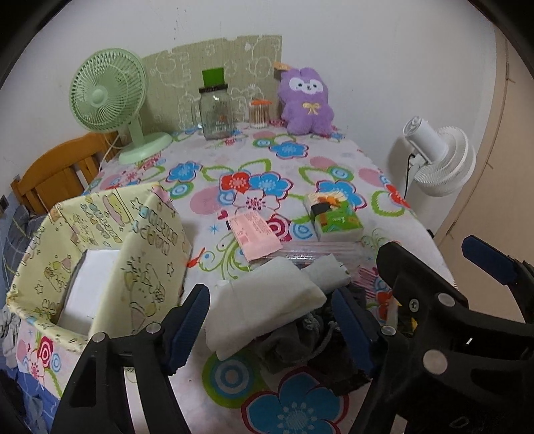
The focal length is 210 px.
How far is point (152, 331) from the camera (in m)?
0.070
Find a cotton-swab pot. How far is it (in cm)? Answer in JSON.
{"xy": [259, 114], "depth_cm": 47.9}
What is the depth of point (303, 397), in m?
0.126
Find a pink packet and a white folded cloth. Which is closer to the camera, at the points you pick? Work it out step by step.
Pink packet: at (257, 234), depth: about 22.0 cm
White folded cloth: at (264, 300), depth: about 13.9 cm
Compare the depths: 13.9 < 22.0
Closer to the camera: white folded cloth
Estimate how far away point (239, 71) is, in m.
0.444
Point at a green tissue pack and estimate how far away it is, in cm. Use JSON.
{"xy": [334, 217], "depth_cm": 22.7}
